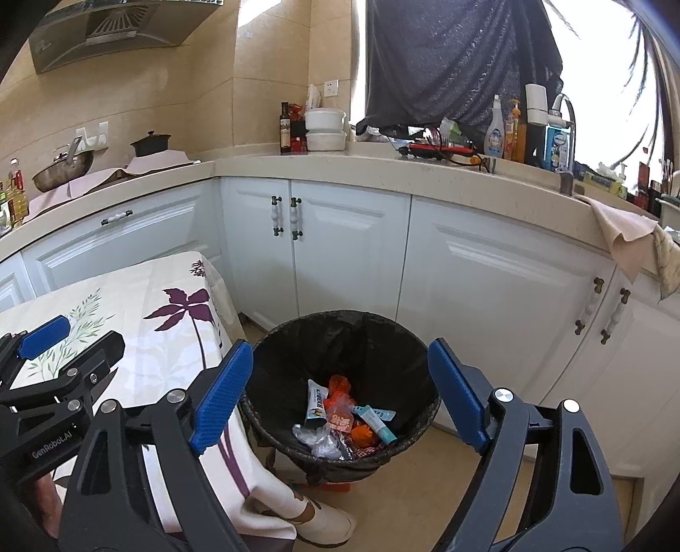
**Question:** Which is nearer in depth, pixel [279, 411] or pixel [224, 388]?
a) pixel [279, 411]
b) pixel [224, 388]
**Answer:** b)

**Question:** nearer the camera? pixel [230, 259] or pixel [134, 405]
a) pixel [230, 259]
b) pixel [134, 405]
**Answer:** b)

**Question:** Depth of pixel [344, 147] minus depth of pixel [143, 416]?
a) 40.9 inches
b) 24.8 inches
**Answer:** a)

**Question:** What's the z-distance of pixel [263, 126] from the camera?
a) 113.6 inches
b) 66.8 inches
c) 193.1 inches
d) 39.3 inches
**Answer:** d)

